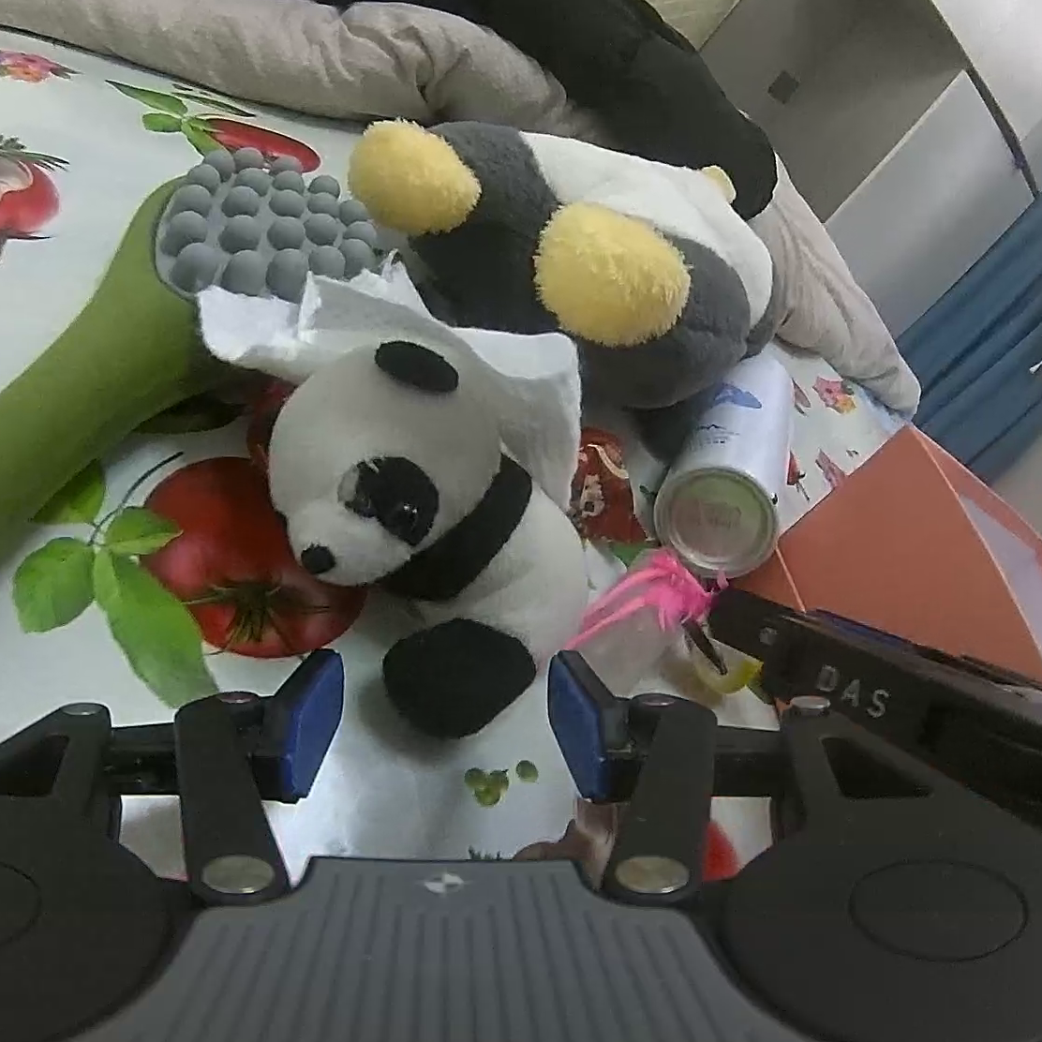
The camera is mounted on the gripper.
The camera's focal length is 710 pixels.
**Question:** The small plush panda near (399, 487) to the orange box near (915, 551), how far? Round it.
**Answer:** 23 centimetres

**Question:** How wide must the gripper open to fit around the small plush panda near (399, 487)? Round it.
**Answer:** 6 centimetres

**Question:** how long is the small plush panda near (399, 487)
Round it.
**Answer:** 10 centimetres

**Question:** At what distance from the camera does the small plush panda near (399, 487) appear? Round it.
**Answer:** 15 centimetres

